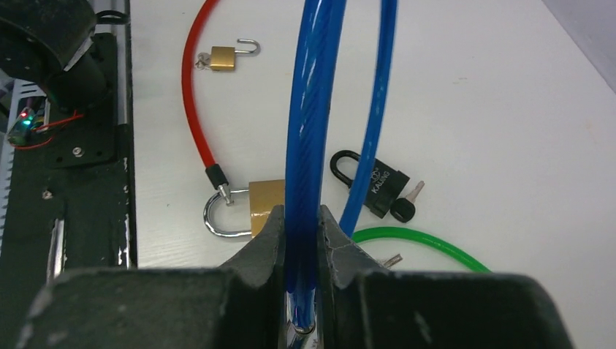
**Question:** Looking at this photo, is the point at (212, 30) farther from the camera than the point at (398, 260)?
**Answer:** Yes

**Question:** Looking at this photo, is the point at (540, 71) farther from the camera than the point at (210, 257)?
**Answer:** Yes

**Question:** Looking at this photo, is the point at (55, 136) farther from the camera than the point at (61, 263)?
**Answer:** Yes

**Question:** Depth of the point at (205, 244) from the viewer? No need to be exact. Spell it out.
**Answer:** Thirty-three centimetres

